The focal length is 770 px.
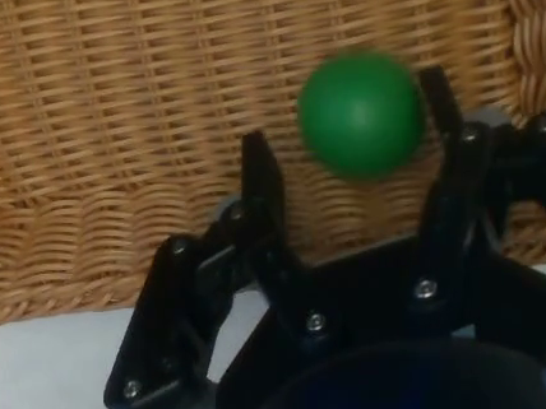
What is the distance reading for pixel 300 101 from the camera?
0.920 feet

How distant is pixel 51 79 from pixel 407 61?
14.2 centimetres

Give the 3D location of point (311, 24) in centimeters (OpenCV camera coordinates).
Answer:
(1.5, -6.7, 29.6)

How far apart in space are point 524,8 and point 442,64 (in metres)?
0.034

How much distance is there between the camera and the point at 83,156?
328 mm

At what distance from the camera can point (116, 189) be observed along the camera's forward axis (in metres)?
0.335

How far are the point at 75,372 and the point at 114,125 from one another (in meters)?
0.139

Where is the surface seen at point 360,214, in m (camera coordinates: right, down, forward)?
(0.033, 0.004, 0.289)

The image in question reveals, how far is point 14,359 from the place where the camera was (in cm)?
39.0

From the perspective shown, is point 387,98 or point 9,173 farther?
point 9,173

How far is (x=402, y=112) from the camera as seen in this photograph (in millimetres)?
264

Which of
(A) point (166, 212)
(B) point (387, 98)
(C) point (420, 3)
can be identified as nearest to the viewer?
(B) point (387, 98)

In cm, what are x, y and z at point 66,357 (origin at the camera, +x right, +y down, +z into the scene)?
(-10.3, 7.7, 38.6)

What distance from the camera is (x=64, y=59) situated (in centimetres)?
31.4

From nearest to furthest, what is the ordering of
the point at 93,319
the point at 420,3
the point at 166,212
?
the point at 420,3 → the point at 166,212 → the point at 93,319

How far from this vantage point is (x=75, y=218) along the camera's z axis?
329 mm

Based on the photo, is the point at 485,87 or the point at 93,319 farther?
the point at 93,319

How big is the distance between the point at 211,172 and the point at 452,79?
103 millimetres

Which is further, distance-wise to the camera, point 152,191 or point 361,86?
point 152,191

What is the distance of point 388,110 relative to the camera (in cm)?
26.2

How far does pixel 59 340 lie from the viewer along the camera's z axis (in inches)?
15.05

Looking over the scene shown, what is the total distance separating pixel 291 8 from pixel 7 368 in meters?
0.235
